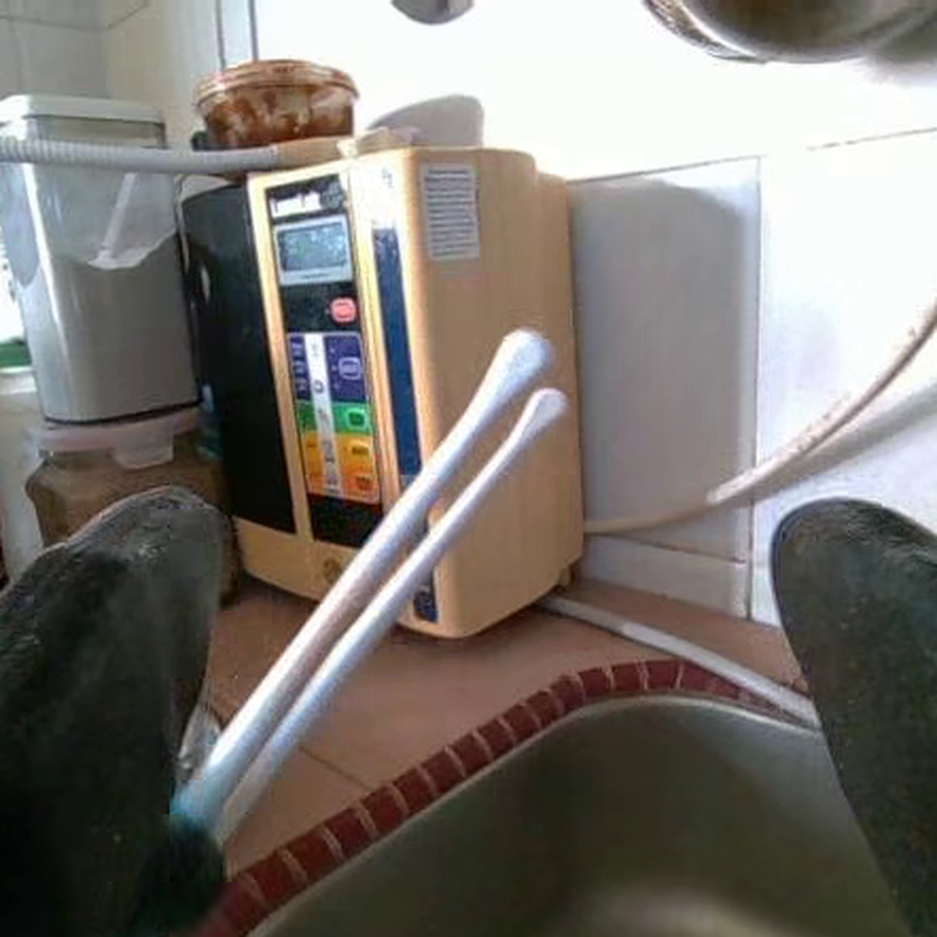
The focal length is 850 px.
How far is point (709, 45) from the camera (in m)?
0.465
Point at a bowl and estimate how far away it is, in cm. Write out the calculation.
Position in the image: (255, 104)
Edges: (198, 111), (354, 91)
Apparent size = sqrt((354 - 198)**2 + (111 - 91)**2) = 157 px
Real size ~ 10.9 cm
Distance = focal length * real size / apparent size = 850 * 10.9 / 157 = 59.0 cm
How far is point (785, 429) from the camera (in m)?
0.495
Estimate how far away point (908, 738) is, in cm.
7.4
